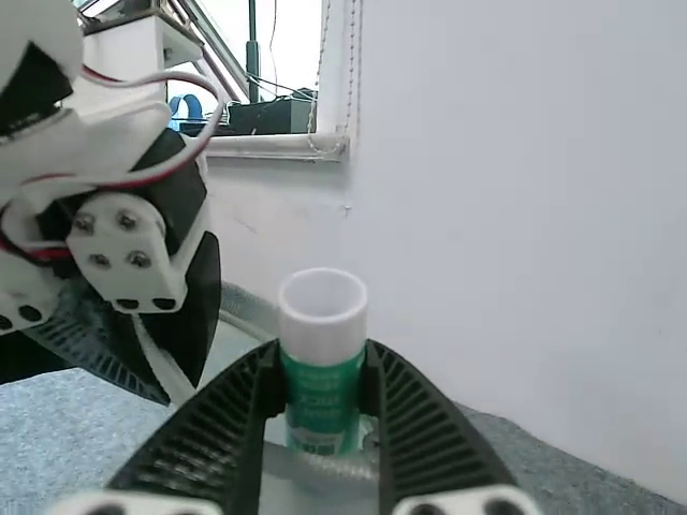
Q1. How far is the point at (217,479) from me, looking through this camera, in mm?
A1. I'd estimate 81 millimeters.

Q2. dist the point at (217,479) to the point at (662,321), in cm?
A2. Just about 35.0 centimeters.

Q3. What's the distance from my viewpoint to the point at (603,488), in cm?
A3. The point at (603,488) sits about 35.1 centimeters away.

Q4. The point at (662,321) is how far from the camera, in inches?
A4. It's about 13.3 inches away.

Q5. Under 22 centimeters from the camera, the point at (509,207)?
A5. no

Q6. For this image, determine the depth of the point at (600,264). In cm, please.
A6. I'd say 36.1 centimeters.

